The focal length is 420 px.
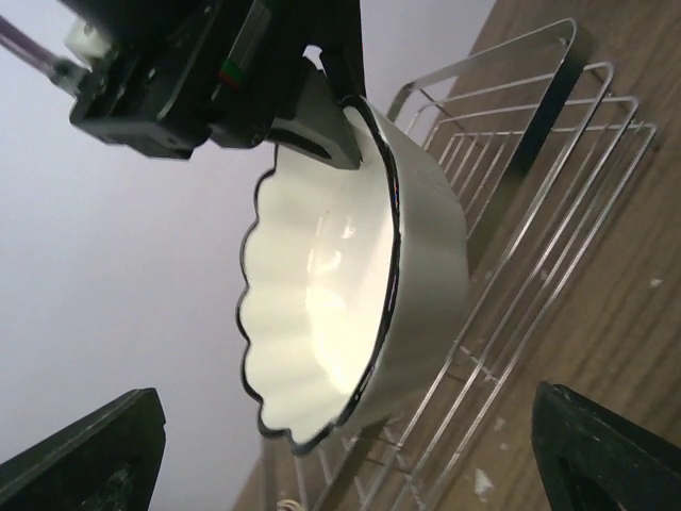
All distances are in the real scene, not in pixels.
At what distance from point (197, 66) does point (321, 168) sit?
0.110m

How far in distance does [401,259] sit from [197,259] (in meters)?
0.587

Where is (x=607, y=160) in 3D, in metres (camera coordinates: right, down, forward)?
(0.201, -0.076, 0.316)

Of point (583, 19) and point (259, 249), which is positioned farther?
point (583, 19)

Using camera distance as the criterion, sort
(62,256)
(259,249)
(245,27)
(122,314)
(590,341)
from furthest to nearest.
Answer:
1. (122,314)
2. (62,256)
3. (590,341)
4. (259,249)
5. (245,27)

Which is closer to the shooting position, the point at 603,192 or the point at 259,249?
the point at 259,249

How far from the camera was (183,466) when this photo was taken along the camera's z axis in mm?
735

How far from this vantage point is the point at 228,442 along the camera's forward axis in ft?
2.435

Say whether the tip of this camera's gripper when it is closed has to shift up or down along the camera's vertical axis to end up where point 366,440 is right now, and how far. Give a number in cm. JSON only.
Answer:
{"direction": "down", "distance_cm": 7.3}

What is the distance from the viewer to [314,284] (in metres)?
0.229

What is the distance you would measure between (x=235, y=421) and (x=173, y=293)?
0.847 feet

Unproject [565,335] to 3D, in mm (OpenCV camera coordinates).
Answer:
(152, 53, 284)

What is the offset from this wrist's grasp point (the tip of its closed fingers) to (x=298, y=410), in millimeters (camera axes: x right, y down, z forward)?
(-21, 30, 84)

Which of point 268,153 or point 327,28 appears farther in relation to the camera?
point 268,153

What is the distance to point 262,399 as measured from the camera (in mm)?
187

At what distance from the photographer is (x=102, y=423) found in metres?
0.073

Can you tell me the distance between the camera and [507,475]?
0.914ft

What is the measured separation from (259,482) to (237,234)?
1.379 ft

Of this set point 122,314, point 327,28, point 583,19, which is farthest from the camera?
point 122,314

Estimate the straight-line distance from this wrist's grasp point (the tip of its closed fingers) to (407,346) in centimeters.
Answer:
3.5

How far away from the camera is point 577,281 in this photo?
11.56 inches

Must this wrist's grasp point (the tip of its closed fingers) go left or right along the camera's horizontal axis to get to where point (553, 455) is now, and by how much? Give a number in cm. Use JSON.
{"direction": "right", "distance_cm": 4.2}

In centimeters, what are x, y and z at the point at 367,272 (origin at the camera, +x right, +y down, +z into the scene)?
(1.0, 0.6, 19.2)

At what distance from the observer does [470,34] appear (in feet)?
2.161

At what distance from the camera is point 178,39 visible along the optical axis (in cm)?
10.8

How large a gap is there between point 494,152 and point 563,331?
0.815ft

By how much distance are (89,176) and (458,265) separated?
0.605 m
